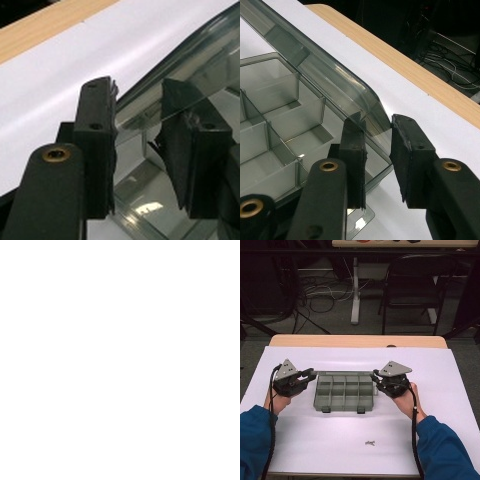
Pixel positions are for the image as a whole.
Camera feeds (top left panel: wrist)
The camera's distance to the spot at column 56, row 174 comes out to 6.9 cm.
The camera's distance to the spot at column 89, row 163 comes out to 8.3 cm.
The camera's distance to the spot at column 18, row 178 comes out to 22.2 cm.
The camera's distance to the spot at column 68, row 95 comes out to 27.5 cm.
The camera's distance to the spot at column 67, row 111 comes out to 26.3 cm.
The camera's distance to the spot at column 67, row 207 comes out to 6.0 cm.
